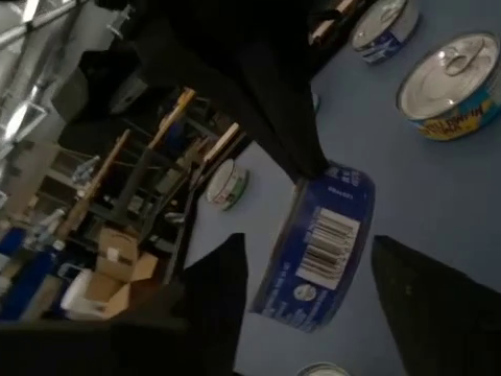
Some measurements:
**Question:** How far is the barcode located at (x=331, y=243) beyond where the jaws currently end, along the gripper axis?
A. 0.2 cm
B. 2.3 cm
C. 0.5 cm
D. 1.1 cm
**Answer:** B

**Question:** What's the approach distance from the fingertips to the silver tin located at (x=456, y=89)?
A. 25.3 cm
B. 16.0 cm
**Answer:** B

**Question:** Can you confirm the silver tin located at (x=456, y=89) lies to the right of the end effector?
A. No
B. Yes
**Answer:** B

